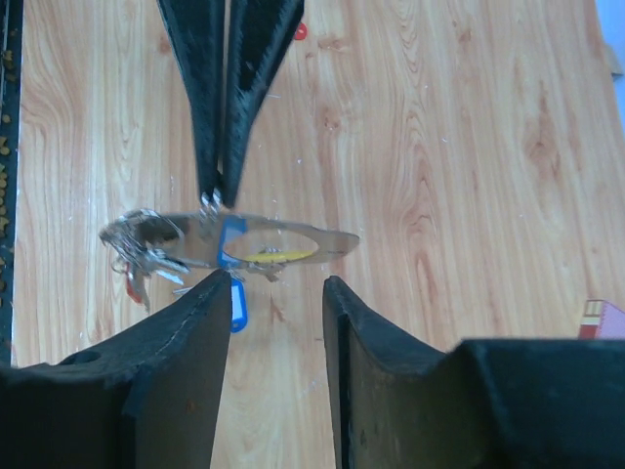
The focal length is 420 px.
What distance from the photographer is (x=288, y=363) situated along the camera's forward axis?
1.194 feet

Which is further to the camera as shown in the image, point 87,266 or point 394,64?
point 394,64

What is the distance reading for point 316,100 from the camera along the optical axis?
1.385 feet

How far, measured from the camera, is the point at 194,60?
0.101 meters

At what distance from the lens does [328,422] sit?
367 millimetres

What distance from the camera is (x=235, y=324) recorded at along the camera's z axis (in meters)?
0.343

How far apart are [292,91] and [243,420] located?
0.306 m

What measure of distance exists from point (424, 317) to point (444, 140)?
0.196m

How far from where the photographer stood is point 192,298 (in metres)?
0.118

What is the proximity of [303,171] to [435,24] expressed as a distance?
25.9cm

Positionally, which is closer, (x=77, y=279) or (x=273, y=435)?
(x=77, y=279)

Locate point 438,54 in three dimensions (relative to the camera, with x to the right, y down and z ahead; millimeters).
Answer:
(146, -209, 490)

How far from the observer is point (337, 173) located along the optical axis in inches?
16.33

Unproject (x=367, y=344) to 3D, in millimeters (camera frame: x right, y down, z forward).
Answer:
(11, 21, 83)

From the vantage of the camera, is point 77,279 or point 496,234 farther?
point 496,234

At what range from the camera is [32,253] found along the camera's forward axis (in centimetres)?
31.0

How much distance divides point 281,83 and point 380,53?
126 millimetres
